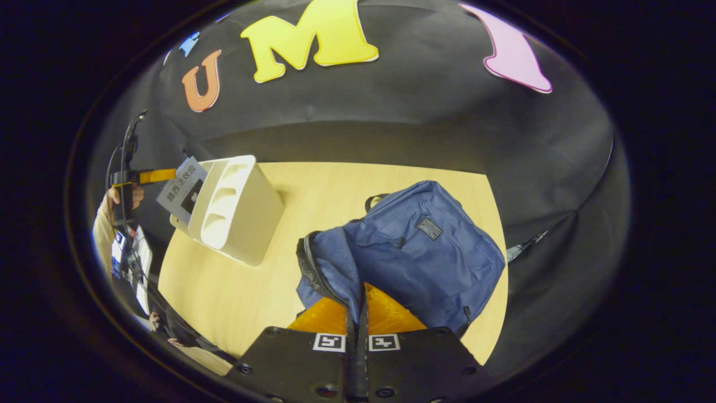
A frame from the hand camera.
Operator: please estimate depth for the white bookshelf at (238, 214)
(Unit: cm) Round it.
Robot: Looks like 33 centimeters.
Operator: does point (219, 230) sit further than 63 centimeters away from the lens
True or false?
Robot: False
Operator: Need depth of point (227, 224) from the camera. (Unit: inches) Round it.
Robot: That's 12 inches.
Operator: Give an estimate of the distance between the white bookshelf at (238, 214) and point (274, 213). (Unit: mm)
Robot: 142 millimeters
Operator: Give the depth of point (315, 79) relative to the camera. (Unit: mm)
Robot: It's roughly 357 millimeters from the lens.
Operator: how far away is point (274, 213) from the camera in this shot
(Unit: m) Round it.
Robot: The depth is 0.47 meters.
